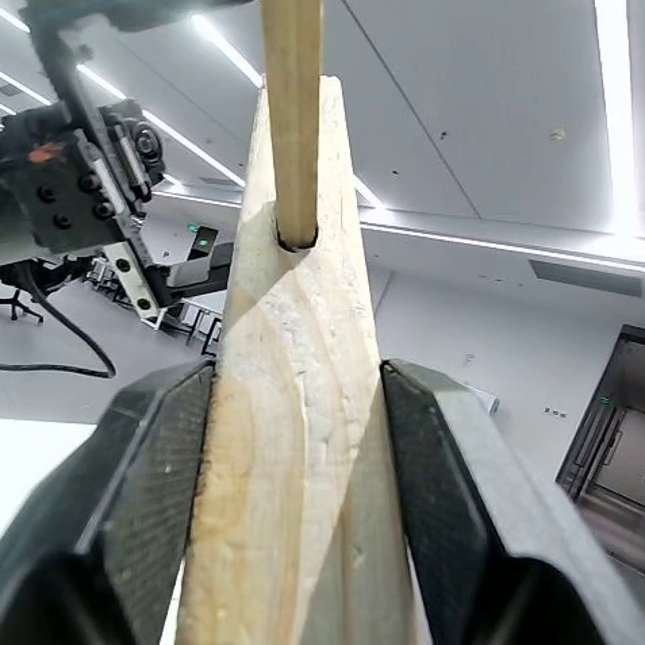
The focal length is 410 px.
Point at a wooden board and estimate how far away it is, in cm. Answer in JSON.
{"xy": [290, 16], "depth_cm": 7.5}
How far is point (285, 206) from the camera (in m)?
0.105
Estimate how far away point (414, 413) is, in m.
0.077
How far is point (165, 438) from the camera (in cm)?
6.9
